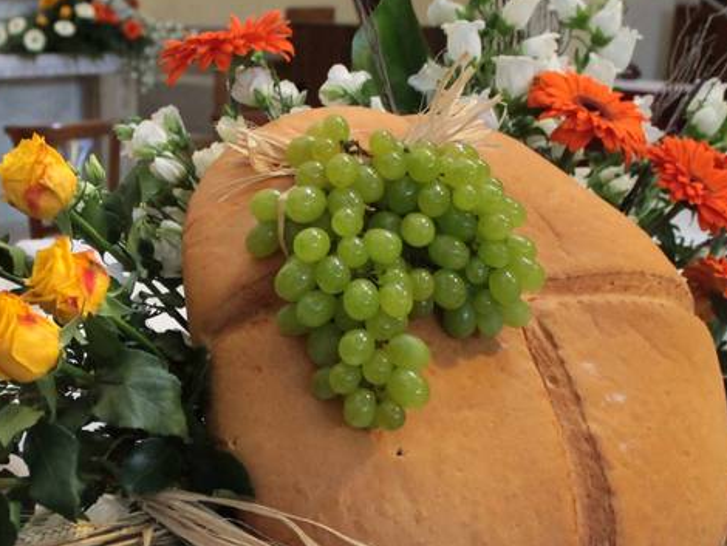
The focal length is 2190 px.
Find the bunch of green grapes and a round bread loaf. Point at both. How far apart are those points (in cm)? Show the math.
Bunch of green grapes: at (390, 260), depth ≈ 150.2 cm
Round bread loaf: at (505, 419), depth ≈ 154.6 cm
Gap across the image ≈ 13.8 cm
Depth gap = 154.6 - 150.2 = 4.4 cm
Distance = sqrt(gap across the image^2 + depth gap^2) = sqrt(13.8^2 + 4.4^2) = 14.5 cm
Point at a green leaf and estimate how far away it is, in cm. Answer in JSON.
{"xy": [393, 48], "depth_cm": 195.2}
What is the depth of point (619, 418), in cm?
157.2
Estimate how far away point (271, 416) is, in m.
1.552
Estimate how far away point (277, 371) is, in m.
1.556
